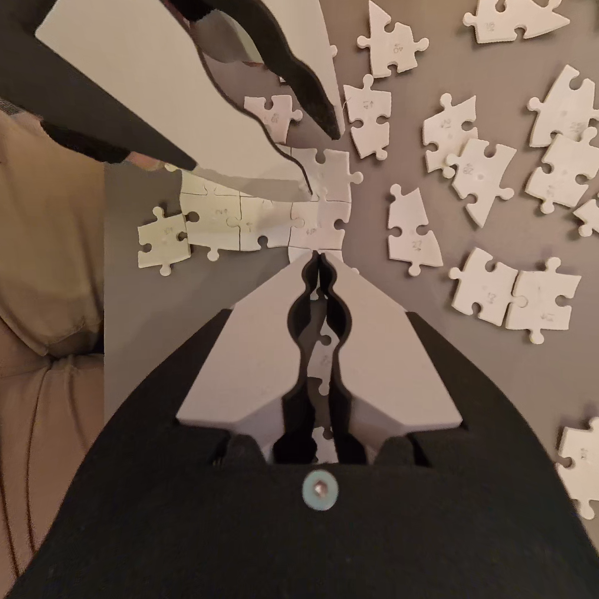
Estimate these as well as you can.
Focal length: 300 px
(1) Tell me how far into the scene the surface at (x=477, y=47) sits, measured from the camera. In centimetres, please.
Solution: That's 14.1 cm.
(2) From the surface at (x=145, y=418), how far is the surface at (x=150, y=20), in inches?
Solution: About 3.7 in, straight-line.
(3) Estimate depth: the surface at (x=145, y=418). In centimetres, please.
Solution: It's 6.8 cm away.
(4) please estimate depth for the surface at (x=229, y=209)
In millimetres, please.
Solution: Close to 163 mm.
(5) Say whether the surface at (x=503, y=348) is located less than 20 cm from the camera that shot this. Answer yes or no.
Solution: yes
